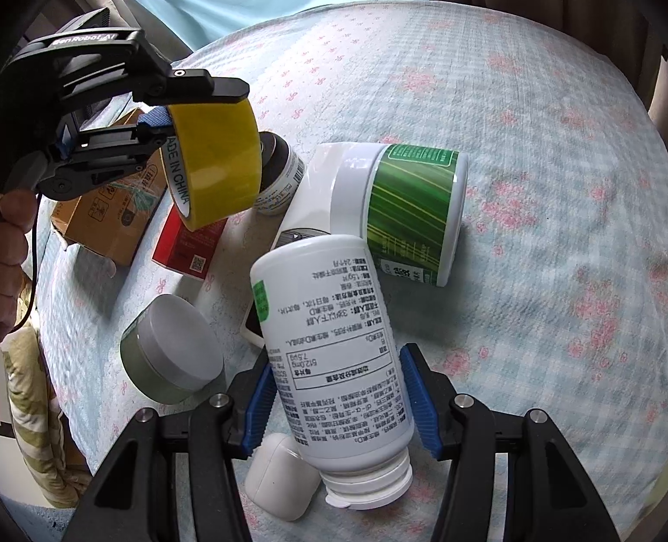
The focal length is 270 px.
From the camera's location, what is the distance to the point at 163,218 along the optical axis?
0.26 m

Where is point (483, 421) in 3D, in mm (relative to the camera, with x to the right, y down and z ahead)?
(44, 45, 61)

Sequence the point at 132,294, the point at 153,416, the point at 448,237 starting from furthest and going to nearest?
1. the point at 132,294
2. the point at 448,237
3. the point at 153,416

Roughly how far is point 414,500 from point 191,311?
19.5cm

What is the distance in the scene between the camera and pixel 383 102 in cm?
20.6

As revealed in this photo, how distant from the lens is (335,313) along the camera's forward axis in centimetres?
8.3

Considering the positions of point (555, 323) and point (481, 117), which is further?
point (481, 117)

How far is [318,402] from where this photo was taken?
78 mm

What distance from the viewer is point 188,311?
0.17m

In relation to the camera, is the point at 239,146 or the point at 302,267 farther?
the point at 239,146

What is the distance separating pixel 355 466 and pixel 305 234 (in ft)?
0.43

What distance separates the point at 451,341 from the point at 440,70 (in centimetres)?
26.5

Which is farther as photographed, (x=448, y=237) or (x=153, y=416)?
(x=448, y=237)

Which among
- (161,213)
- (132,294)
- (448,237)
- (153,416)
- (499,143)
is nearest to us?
(153,416)

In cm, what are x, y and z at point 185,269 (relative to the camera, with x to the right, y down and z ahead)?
(-12.1, -0.2, 19.4)

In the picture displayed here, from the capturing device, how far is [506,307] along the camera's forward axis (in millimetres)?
126

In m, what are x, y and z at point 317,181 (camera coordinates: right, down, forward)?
(-0.012, -0.063, 0.178)

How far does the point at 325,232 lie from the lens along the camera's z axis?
0.533ft

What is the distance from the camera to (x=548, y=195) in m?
0.14

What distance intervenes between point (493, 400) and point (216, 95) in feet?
0.70

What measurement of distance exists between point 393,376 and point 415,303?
2.71 inches

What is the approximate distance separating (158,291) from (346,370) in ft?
0.77

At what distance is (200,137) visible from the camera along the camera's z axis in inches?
4.20
